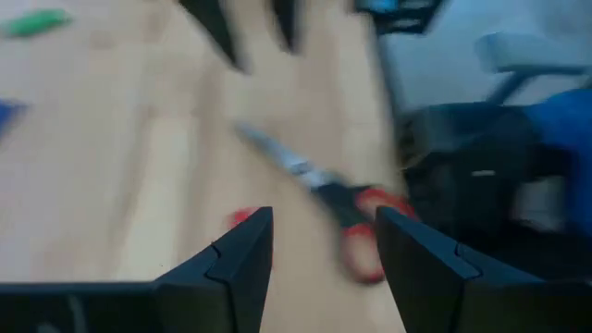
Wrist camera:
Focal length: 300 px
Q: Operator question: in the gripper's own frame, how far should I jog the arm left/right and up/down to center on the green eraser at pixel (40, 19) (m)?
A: 0.267m to the left, 0.094m up
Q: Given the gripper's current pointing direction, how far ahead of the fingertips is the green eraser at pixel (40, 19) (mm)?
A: About 229mm
